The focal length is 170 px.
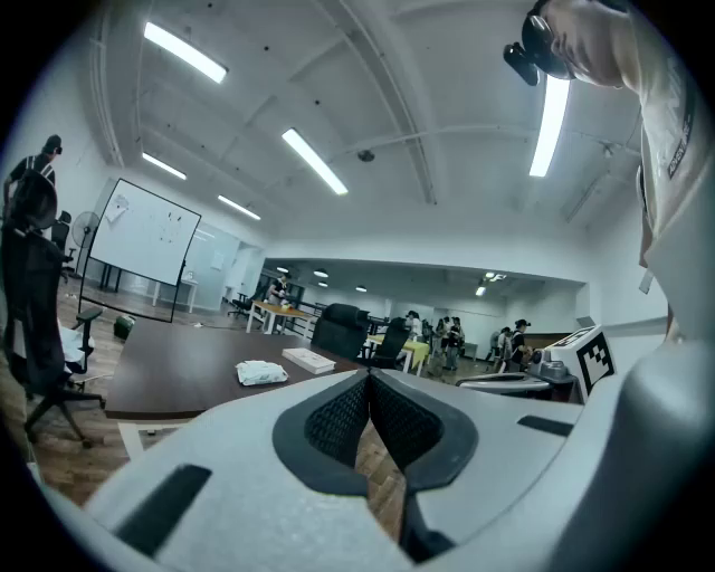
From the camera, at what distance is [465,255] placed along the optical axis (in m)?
2.436

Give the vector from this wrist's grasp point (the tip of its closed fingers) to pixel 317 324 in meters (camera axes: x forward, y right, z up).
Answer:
(1.327, -0.404, -0.287)

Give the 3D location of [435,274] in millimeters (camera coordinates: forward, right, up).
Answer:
(5259, 2364, 386)

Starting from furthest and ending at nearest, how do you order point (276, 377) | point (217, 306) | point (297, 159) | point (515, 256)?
point (217, 306) → point (297, 159) → point (515, 256) → point (276, 377)

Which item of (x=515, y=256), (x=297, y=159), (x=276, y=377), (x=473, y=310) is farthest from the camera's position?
(x=473, y=310)

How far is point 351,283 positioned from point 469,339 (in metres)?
4.360

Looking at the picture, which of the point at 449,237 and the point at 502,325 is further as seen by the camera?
the point at 502,325

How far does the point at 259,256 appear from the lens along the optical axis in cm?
512.3

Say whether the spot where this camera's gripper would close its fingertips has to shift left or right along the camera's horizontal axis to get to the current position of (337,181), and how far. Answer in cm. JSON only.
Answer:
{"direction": "left", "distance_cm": 36.8}

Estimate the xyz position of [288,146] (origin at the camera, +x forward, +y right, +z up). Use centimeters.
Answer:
(249.6, -139.7, 263.2)

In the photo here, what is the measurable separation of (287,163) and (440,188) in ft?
10.321

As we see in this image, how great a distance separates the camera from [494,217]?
2.326 metres

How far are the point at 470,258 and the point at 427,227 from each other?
37.73 inches

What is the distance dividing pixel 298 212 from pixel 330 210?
137.4cm

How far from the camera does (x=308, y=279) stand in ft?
19.920

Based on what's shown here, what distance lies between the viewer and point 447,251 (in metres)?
2.592

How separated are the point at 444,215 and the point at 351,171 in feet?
6.339

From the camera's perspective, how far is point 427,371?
3648mm

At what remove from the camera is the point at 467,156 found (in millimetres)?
1887

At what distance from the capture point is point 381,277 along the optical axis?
539.1cm

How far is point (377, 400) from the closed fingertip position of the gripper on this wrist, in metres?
0.025

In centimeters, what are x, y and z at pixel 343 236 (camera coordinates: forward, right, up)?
(371.9, -43.7, 113.1)

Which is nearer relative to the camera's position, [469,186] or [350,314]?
[350,314]

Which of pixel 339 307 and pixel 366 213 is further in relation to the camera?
pixel 366 213

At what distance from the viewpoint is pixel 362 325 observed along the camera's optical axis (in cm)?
124.6

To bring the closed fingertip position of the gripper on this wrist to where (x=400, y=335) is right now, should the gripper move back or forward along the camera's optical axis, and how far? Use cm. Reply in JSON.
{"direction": "forward", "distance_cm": 205.0}

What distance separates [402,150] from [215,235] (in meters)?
5.070
